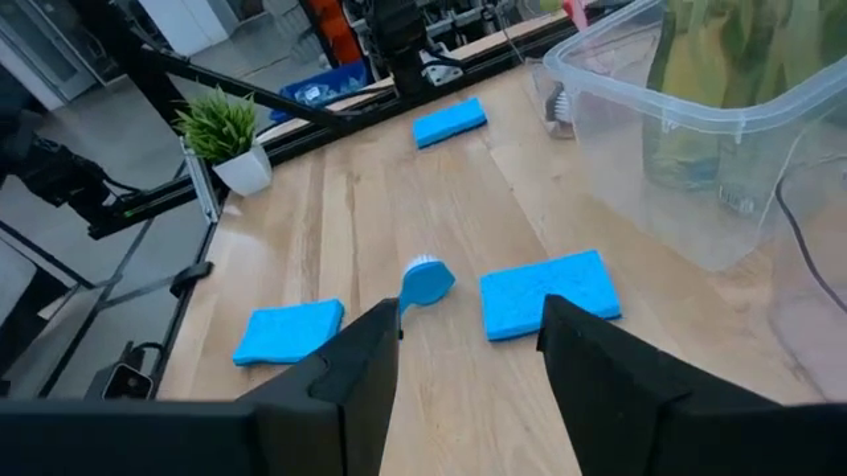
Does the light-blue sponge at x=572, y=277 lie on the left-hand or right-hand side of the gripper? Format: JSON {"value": "right"}
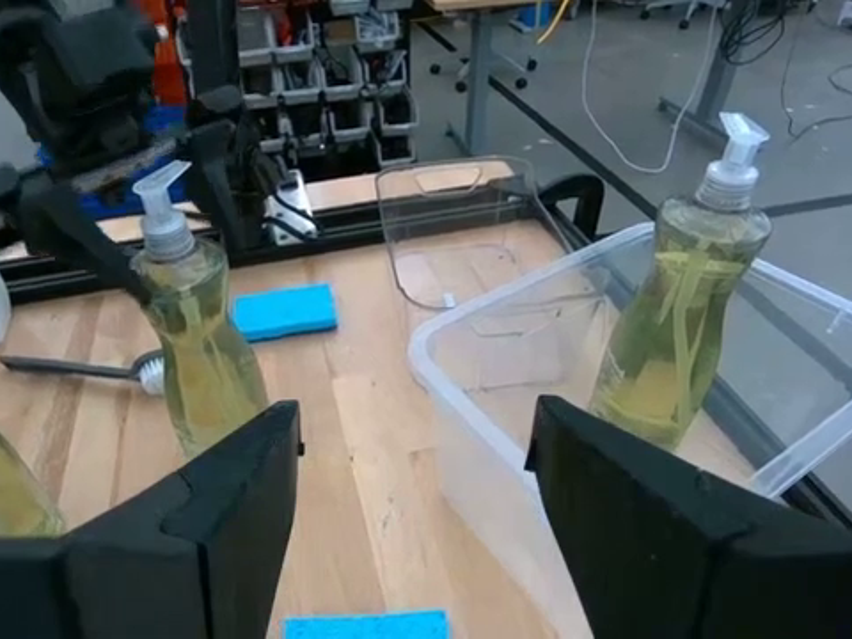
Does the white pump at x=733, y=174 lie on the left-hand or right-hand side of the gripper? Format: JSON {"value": "right"}
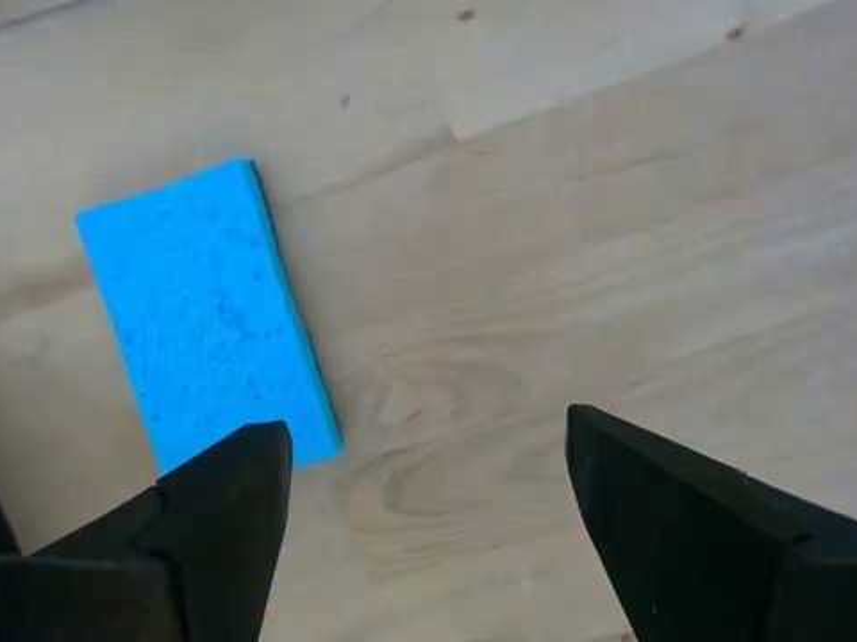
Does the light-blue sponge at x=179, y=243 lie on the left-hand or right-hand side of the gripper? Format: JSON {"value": "left"}
